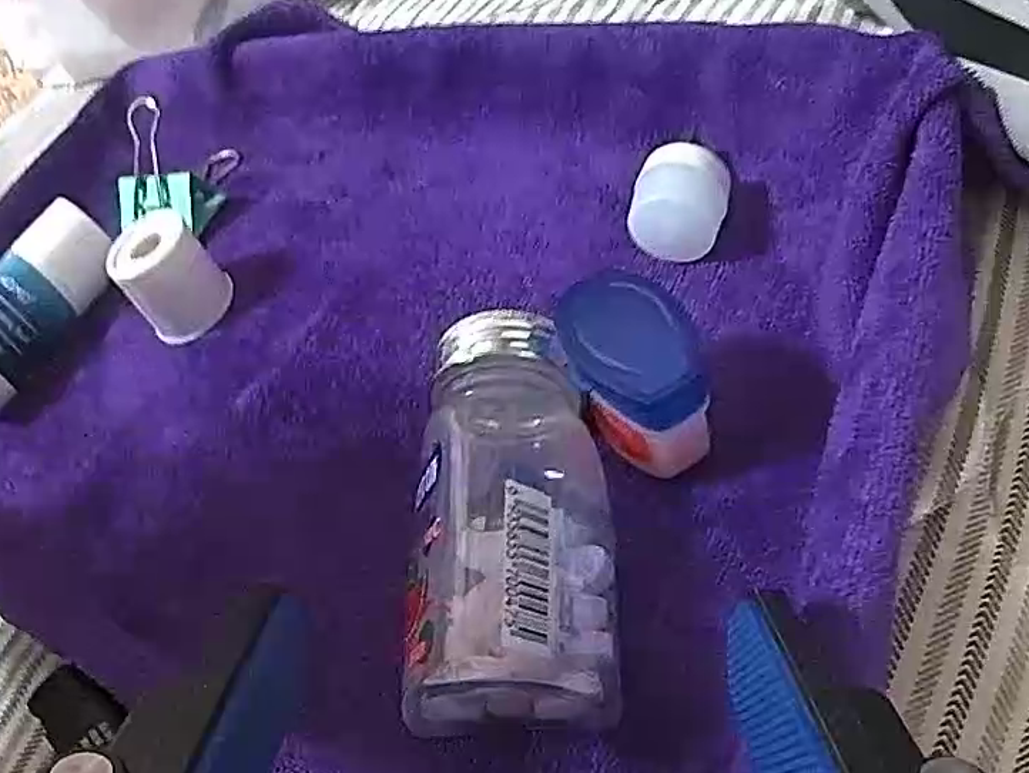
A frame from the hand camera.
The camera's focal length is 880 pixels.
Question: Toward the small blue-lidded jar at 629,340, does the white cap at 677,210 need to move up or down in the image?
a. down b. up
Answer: a. down

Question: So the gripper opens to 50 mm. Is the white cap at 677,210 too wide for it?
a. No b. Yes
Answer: a. No

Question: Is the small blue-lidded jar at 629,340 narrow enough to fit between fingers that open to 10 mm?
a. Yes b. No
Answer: b. No

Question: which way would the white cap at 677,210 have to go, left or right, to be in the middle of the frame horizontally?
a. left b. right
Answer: a. left

